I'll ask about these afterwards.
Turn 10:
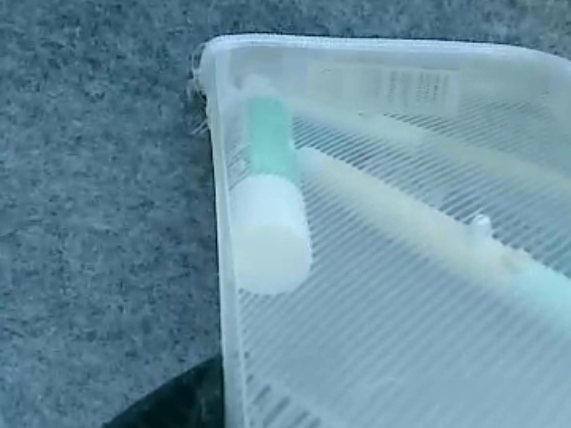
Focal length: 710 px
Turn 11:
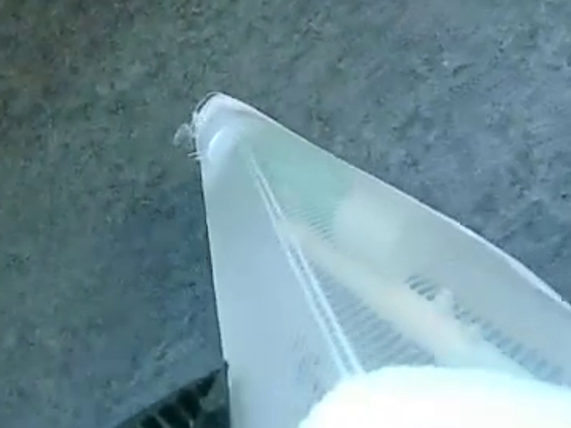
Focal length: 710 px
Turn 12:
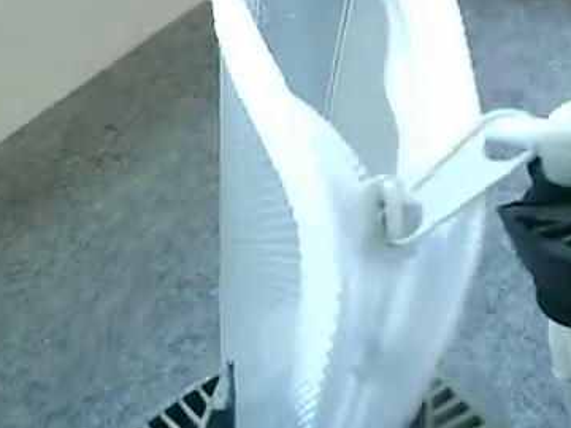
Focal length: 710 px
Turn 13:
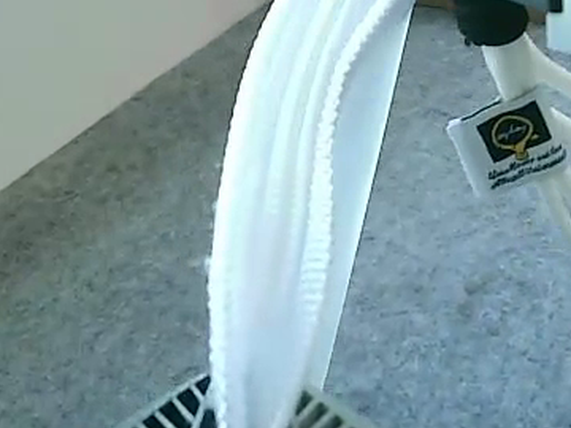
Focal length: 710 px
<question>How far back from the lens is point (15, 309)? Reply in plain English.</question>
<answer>About 51 centimeters.</answer>
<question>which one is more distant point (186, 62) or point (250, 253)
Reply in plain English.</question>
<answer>I'd go with point (186, 62).</answer>
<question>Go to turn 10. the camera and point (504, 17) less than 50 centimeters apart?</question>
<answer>Yes</answer>
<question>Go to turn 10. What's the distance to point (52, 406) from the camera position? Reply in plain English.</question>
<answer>It's about 28 centimeters away.</answer>
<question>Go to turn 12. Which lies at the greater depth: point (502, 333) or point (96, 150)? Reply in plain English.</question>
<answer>Farther: point (96, 150)</answer>
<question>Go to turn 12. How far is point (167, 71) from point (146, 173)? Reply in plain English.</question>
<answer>Around 12 centimeters, point to point.</answer>
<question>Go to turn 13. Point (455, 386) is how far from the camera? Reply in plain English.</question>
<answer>39 centimeters, roughly.</answer>
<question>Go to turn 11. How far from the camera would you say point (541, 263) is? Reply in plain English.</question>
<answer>That's 31 centimeters.</answer>
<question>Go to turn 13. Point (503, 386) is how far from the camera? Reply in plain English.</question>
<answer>Approximately 38 centimeters.</answer>
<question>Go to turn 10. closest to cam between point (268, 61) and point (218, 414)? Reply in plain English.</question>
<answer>Point (218, 414) is nearer the lens.</answer>
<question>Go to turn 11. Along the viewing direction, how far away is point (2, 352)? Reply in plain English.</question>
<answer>Somewhere near 36 centimeters.</answer>
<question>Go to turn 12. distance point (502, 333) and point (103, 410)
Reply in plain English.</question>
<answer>Just about 20 centimeters.</answer>
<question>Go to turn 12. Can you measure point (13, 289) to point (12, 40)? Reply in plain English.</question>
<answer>They're about 19 centimeters apart.</answer>
